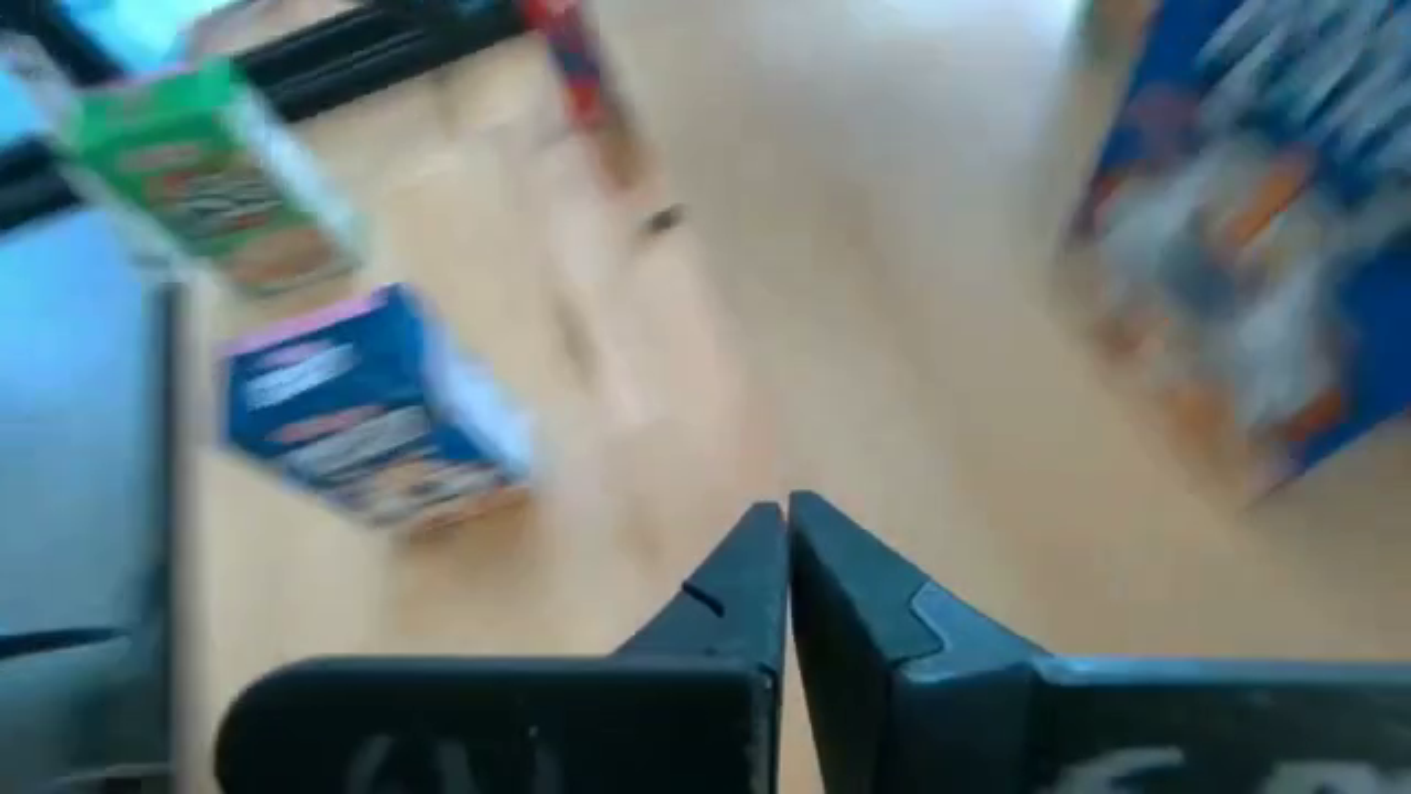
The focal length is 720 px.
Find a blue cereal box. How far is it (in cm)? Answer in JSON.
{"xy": [364, 409], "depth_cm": 25.1}
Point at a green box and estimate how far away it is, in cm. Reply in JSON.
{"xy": [184, 153], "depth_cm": 34.4}
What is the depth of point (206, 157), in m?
0.350
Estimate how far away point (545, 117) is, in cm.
47.2
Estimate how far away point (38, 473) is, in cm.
40.2
